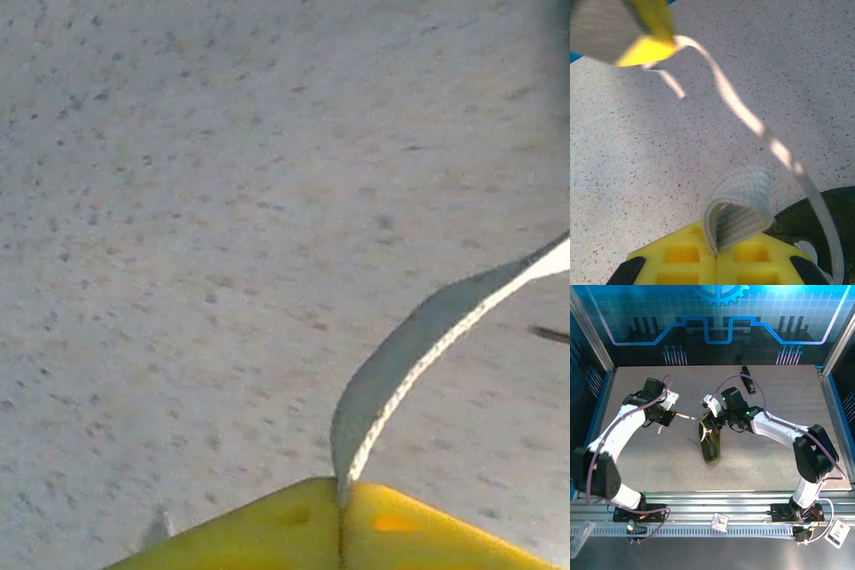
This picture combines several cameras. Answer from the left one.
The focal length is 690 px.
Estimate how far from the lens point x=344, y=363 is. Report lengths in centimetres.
23.6

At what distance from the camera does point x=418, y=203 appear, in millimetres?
232

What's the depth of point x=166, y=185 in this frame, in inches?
9.4

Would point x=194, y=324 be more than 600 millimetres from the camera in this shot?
nope

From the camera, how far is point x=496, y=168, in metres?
0.229

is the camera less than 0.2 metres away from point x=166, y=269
nope

